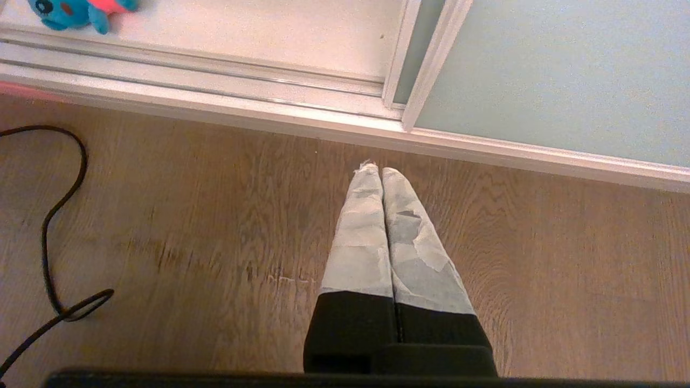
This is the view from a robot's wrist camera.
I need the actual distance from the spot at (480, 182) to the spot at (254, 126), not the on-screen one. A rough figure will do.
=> 45 cm.
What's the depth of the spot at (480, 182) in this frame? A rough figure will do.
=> 68 cm.
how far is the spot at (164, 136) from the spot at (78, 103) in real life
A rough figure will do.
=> 19 cm.
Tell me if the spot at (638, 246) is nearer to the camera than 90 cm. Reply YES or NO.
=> YES.
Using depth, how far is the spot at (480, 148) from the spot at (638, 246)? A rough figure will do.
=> 36 cm.
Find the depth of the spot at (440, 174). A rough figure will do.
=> 68 cm.
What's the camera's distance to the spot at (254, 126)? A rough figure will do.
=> 68 cm.
